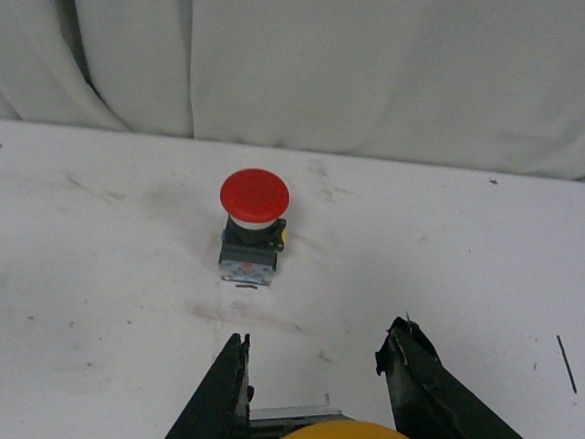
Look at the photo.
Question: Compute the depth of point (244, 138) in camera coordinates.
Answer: It's 37.9 cm away.

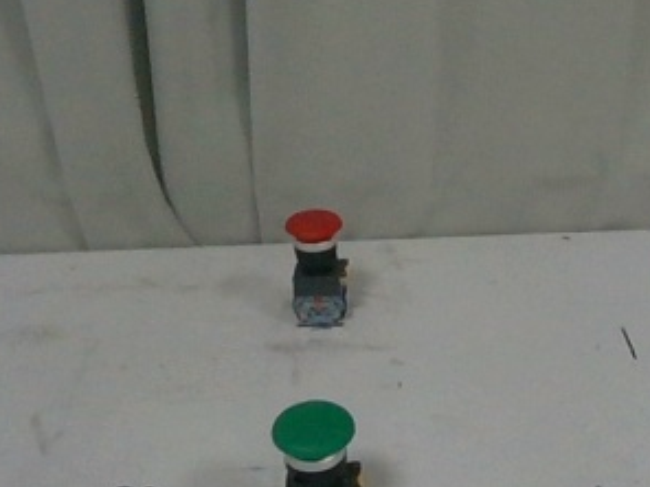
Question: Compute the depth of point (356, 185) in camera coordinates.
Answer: It's 68.7 cm away.

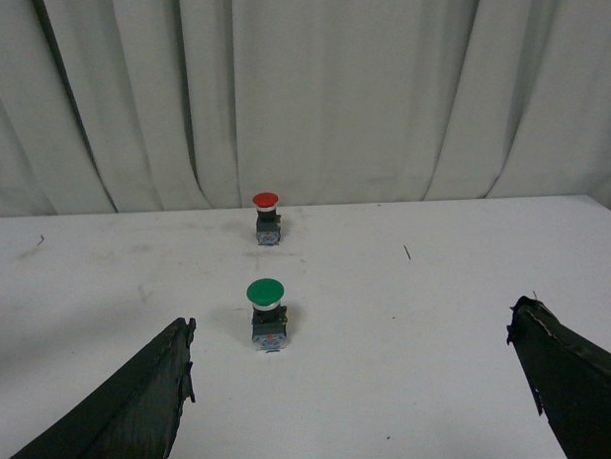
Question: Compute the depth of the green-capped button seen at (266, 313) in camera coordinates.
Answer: It's 39.7 cm away.

